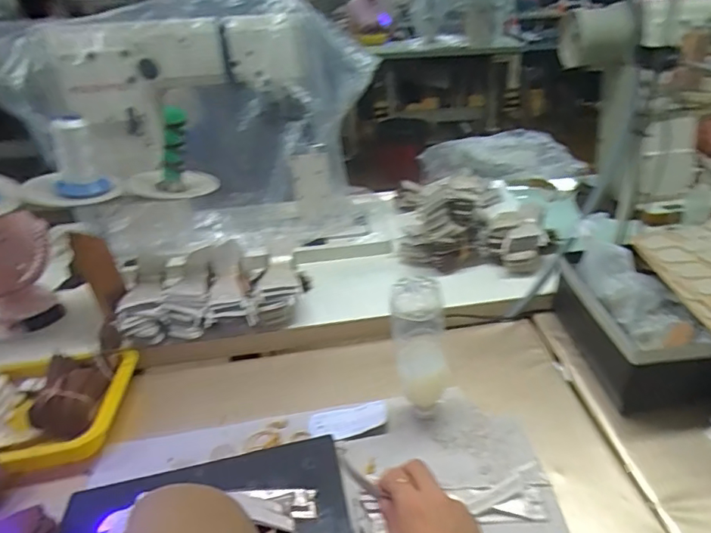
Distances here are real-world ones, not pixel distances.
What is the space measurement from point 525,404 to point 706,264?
13.49 inches

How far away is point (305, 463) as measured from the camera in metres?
0.591

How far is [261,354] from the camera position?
2.734 feet

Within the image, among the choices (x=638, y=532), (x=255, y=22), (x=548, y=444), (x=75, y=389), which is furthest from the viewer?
(x=255, y=22)

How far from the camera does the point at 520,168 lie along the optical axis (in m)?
1.538

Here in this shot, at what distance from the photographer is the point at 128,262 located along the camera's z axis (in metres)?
1.025

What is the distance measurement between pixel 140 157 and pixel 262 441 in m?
0.580

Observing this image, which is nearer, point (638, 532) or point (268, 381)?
point (638, 532)

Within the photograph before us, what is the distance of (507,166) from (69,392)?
126.5cm

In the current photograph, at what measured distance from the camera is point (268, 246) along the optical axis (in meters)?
1.105

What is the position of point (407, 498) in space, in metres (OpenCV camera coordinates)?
(0.042, 0.184, 0.395)

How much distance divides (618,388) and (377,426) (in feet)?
1.101

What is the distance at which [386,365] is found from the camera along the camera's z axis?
30.25 inches

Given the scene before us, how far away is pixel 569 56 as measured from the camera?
0.963m

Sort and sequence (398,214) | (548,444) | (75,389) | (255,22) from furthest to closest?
(398,214)
(255,22)
(75,389)
(548,444)

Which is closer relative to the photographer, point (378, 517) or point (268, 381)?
point (378, 517)

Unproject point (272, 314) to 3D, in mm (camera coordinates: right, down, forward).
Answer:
(-125, 75, 811)

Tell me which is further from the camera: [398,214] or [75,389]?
[398,214]

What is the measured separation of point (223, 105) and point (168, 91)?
9.8 centimetres

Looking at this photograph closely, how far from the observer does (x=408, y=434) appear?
644mm

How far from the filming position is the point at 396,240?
0.978m

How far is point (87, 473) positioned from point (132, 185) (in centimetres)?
40.3

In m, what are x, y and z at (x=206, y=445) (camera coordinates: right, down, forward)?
(-0.189, 0.233, 0.682)
